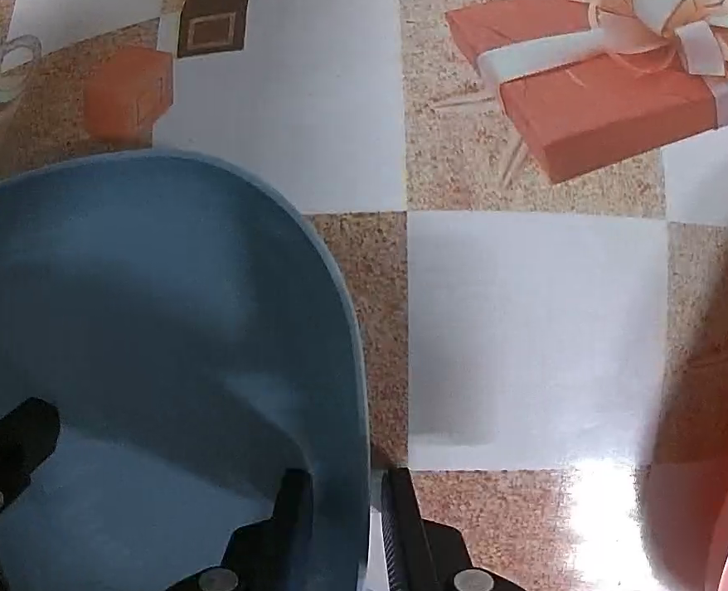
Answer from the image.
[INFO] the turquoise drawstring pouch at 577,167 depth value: Turquoise drawstring pouch not visible.
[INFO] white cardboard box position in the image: Not in view.
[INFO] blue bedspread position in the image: Not in the image.
